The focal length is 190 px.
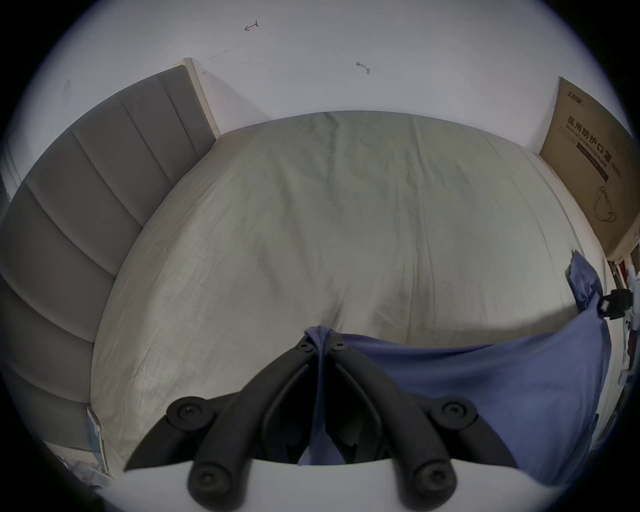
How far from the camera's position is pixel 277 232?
0.809ft

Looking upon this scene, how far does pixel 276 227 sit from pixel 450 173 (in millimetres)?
327

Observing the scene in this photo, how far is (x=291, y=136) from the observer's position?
43.3 cm

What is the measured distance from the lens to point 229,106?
524 mm

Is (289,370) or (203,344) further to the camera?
(203,344)

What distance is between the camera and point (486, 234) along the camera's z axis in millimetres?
203

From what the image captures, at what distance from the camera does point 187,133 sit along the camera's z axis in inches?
17.14

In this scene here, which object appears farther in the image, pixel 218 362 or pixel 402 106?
pixel 402 106

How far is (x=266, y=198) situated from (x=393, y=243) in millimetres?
207

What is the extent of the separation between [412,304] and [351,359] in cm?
12.4

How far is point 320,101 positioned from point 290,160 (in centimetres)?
38.9

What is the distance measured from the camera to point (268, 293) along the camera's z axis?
0.200 metres

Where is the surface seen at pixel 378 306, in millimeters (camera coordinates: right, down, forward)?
(57, 49, 177)

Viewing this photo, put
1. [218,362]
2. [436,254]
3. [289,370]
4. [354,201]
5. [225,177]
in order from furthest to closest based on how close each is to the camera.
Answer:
[225,177], [354,201], [436,254], [218,362], [289,370]

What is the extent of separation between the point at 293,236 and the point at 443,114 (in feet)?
2.391

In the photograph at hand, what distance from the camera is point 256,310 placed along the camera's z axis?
0.624 ft

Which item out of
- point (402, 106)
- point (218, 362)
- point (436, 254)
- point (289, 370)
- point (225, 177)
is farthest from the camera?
point (402, 106)

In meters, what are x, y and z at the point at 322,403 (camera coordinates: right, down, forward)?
(0.001, 0.083, 0.087)

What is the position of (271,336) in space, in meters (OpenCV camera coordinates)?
(-0.048, 0.079, 0.174)

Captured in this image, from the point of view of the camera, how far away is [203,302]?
0.203 m

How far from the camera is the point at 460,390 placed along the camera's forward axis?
0.388ft

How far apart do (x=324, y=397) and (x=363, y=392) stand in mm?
42

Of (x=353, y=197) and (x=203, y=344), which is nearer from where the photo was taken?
(x=203, y=344)
